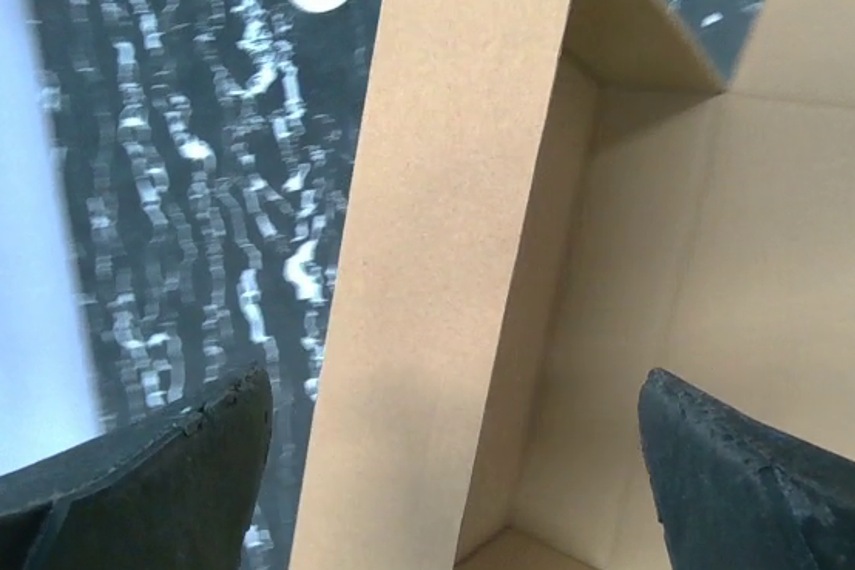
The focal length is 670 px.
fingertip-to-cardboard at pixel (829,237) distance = 9 inches.
